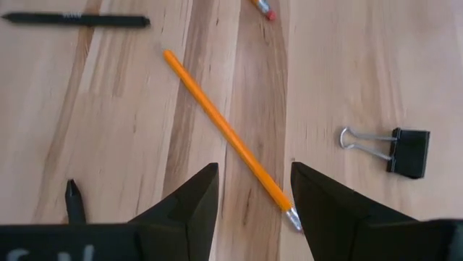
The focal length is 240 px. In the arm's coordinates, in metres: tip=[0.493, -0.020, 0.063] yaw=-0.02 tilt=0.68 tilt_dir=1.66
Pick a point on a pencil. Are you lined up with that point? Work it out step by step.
Pencil: at (218, 119)
Spot straight below the gripper: (257, 183)
Error right in the image ≈ -0.029 m
Error up in the image ≈ 0.046 m
Image right, in the arm's axes = (cos(yaw), sin(yaw)) = (cos(-0.02), sin(-0.02)) = (1.000, -0.020)
Image up, in the arm's axes = (-sin(yaw), cos(yaw)) = (0.020, 1.000)
Move = error right × image right + error up × image up = -0.029 × (1.000, -0.020) + 0.046 × (0.020, 1.000) = (-0.028, 0.047) m
Target = tip + move = (0.493, -0.020) + (-0.028, 0.047) = (0.465, 0.027) m
Distance to move = √((-0.028)² + 0.047²) = 0.055 m
Lined up (within 0.02 m)? 0.055 ≥ 0.02, so no
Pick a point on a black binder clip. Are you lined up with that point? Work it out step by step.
Black binder clip: at (406, 159)
Spot straight below the gripper: (257, 183)
Error right in the image ≈ 0.101 m
Error up in the image ≈ 0.015 m
Image right, in the arm's axes = (cos(yaw), sin(yaw)) = (cos(-0.02), sin(-0.02)) = (1.000, -0.020)
Image up, in the arm's axes = (-sin(yaw), cos(yaw)) = (0.020, 1.000)
Move = error right × image right + error up × image up = 0.101 × (1.000, -0.020) + 0.015 × (0.020, 1.000) = (0.101, 0.013) m
Target = tip + move = (0.493, -0.020) + (0.101, 0.013) = (0.594, -0.007) m
Distance to move = √(0.101² + 0.013²) = 0.102 m
Lined up (within 0.02 m)? 0.102 ≥ 0.02, so no
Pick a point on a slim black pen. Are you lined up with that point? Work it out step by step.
Slim black pen: at (32, 18)
Spot straight below the gripper: (257, 183)
Error right in the image ≈ -0.200 m
Error up in the image ≈ 0.144 m
Image right, in the arm's axes = (cos(yaw), sin(yaw)) = (cos(-0.02), sin(-0.02)) = (1.000, -0.020)
Image up, in the arm's axes = (-sin(yaw), cos(yaw)) = (0.020, 1.000)
Move = error right × image right + error up × image up = -0.200 × (1.000, -0.020) + 0.144 × (0.020, 1.000) = (-0.197, 0.148) m
Target = tip + move = (0.493, -0.020) + (-0.197, 0.148) = (0.296, 0.128) m
Distance to move = √((-0.197)² + 0.148²) = 0.246 m
Lined up (within 0.02 m)? 0.246 ≥ 0.02, so no
